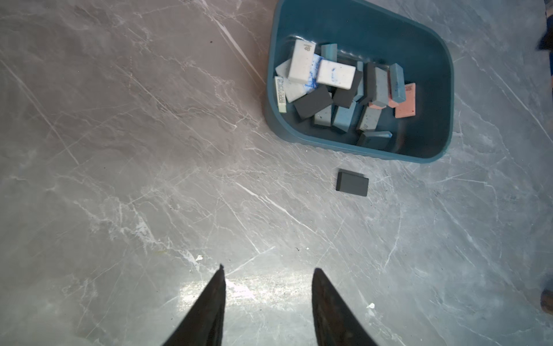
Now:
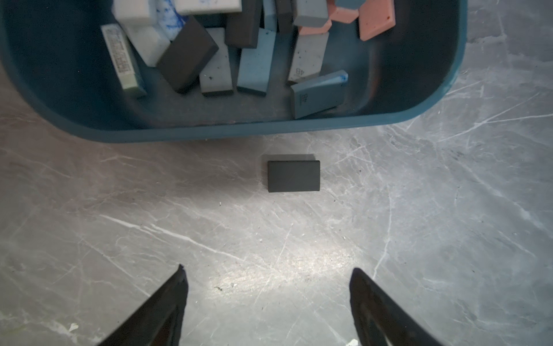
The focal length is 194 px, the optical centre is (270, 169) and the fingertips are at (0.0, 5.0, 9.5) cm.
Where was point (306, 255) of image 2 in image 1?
[351, 237]
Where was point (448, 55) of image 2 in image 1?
[444, 135]
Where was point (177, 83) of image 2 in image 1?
[305, 115]
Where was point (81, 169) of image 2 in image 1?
[231, 151]
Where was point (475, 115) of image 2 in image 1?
[447, 173]
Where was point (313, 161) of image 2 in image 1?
[364, 177]
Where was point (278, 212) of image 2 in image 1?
[339, 205]
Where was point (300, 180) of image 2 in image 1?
[357, 187]
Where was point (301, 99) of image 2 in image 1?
[367, 140]
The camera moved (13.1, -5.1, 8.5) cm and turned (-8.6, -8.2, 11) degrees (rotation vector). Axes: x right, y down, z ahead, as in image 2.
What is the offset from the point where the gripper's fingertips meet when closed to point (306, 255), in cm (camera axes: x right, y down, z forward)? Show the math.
Match in image 1: (351, 237)
Lens distortion: small
Without the rotation = (351, 237) rotated by (8.6, 8.2, -11) degrees = (392, 190)
Disparity in x = 392 - 306 = 86 px
Pixels from centre = 392 - 270 = 122 px
Depth = (focal length * move right - pixels from centre * move ahead) / disparity = (194 * 13.1 - 122 * 8.5) / 86 = (2541.4 - 1037) / 86 = 1504.4 / 86 = 17.5 cm
Right of the camera: about 3.2 cm
Down from the camera: about 7.2 cm
Offset = (right, down, depth) - fingertips = (3.2, 7.2, 17.5) - (0.0, 5.0, 9.5) = (3.2, 2.2, 8.0) cm
Between the fingers? no
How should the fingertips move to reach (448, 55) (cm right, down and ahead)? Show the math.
Match in image 1: (444, 135)
Lens distortion: small
Without the rotation = (444, 135) rotated by (8.6, 8.2, -11) degrees = (499, 52)
Disparity in x = 499 - 448 = 51 px
Pixels from centre = 499 - 270 = 229 px
Depth = (focal length * move right - pixels from centre * move ahead) / disparity = (194 * 13.1 - 229 * 8.5) / 51 = (2541.4 - 1946.5) / 51 = 594.9 / 51 = 11.7 cm
Right of the camera: about 10.8 cm
Down from the camera: about -6.5 cm
Offset = (right, down, depth) - fingertips = (10.8, -6.5, 11.7) - (0.0, 5.0, 9.5) = (10.8, -11.5, 2.2) cm
Between the fingers? no
